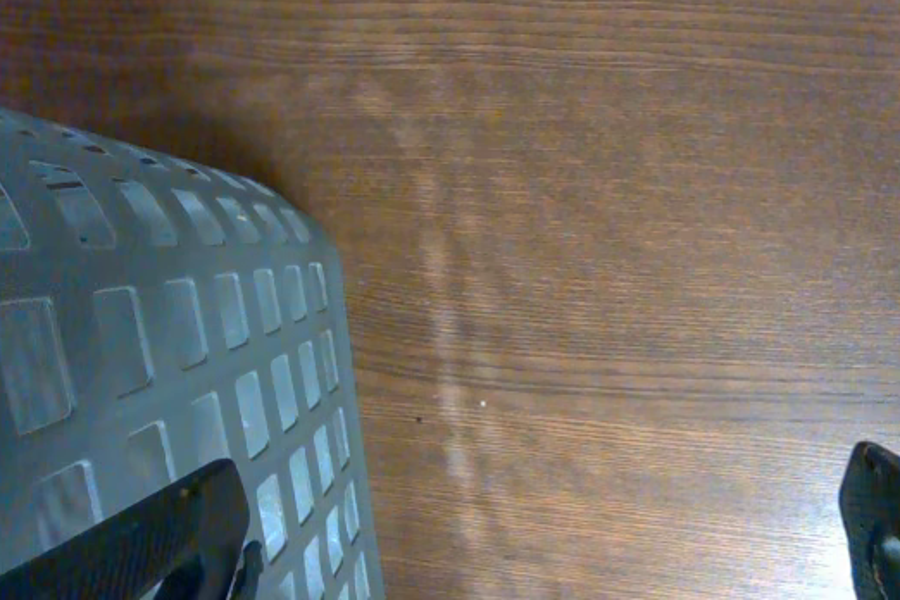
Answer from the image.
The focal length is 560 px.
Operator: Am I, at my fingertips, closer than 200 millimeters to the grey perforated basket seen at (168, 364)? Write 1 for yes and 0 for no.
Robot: 1
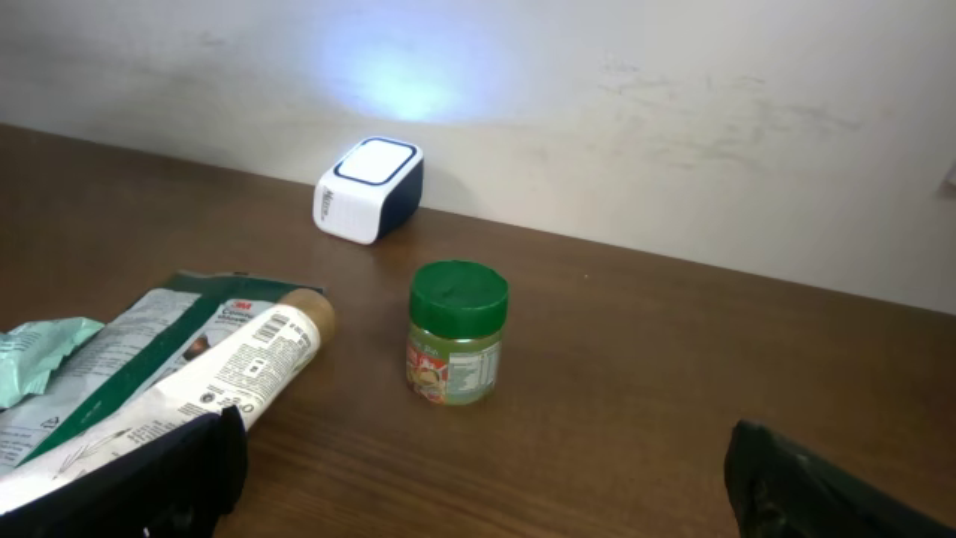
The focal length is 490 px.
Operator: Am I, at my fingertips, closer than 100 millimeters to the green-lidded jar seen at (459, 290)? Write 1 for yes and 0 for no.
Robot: 0
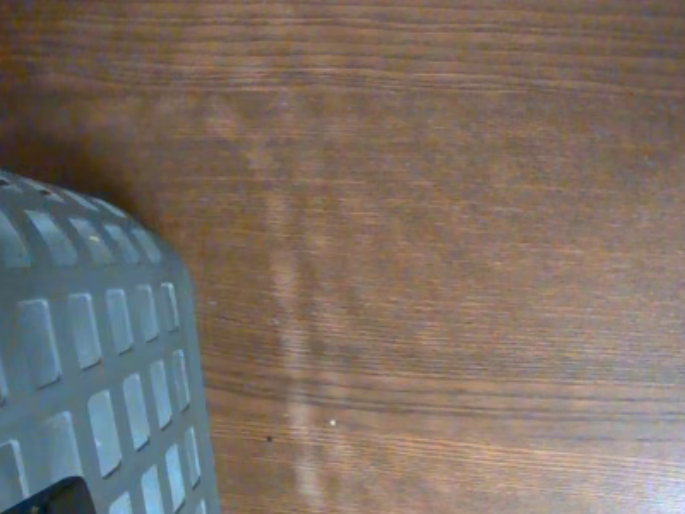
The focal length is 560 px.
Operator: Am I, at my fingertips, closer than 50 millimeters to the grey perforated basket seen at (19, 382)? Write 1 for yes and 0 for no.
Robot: 0
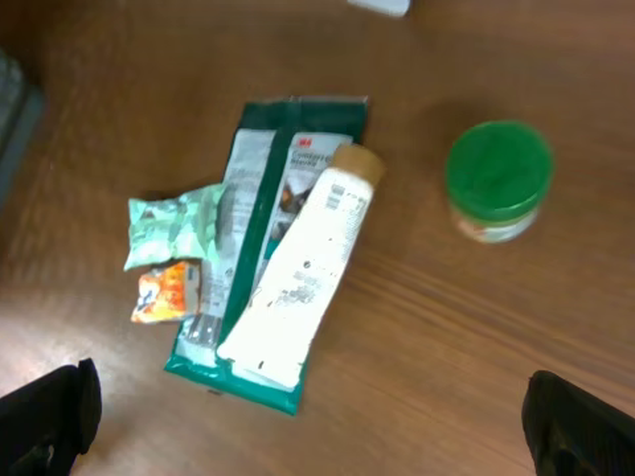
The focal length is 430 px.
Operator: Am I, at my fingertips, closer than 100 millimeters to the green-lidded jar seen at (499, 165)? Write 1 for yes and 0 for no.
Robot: 0
